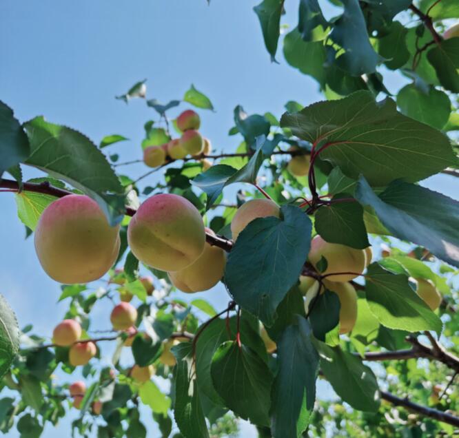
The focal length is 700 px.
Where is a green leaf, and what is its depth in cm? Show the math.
Position in the image: (371, 139)
Edges: (283, 116), (454, 161)
Span in the image = sqrt((454 - 283)**2 + (161 - 116)**2) = 177 px
Real span ~ 9.3 cm
Depth = focal length * real span / span in the image = 700 * 9.3 / 177 = 36.8 cm
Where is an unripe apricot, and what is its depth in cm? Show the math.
Position in the image: (76, 240)
Edges: (61, 197), (89, 281)
Span in the image = sqrt((89 - 61)**2 + (281 - 197)**2) = 89 px
Real span ~ 4.3 cm
Depth = focal length * real span / span in the image = 700 * 4.3 / 89 = 33.8 cm
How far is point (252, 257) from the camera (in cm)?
33.9
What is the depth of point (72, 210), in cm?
34.1
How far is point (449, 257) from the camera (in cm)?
30.0
